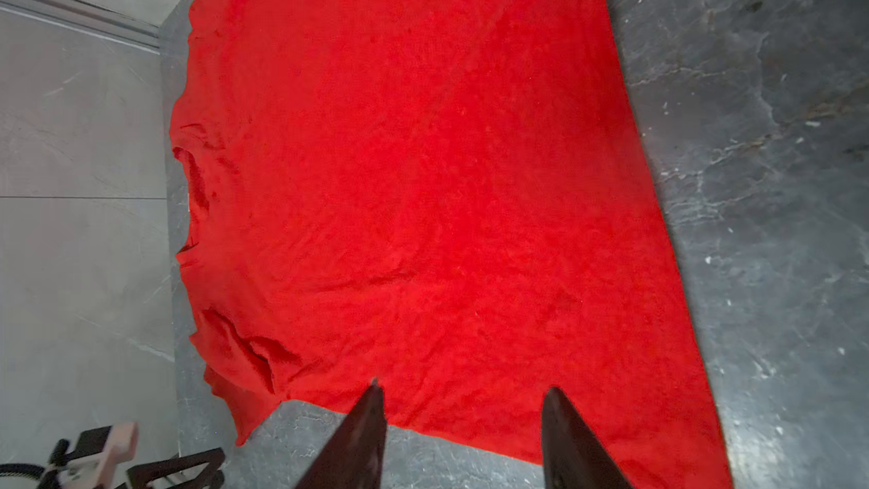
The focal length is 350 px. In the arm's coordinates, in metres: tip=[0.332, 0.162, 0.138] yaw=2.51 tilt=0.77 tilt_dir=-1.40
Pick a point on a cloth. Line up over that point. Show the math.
Cloth: at (428, 241)
Where the gripper would land: (586, 304)
Offset right in the picture ~ -0.115 m
Offset up in the picture ~ 0.030 m
Picture right, in the arm's axes = (cos(yaw), sin(yaw)) = (cos(2.51), sin(2.51)) = (-0.807, 0.590)
Picture up, in the arm's axes = (-sin(yaw), cos(yaw)) = (-0.590, -0.807)
Move = offset right * picture right + offset up * picture up = -0.115 * (-0.807, 0.590) + 0.030 * (-0.590, -0.807) = (0.075, -0.092) m
New position = tip + move = (0.332, 0.162) + (0.075, -0.092) = (0.407, 0.070) m
Distance to move = sqrt(0.075**2 + (-0.092)**2) = 0.119 m
Lined up to begin with (within 0.02 m)? 0.119 >= 0.02, so no
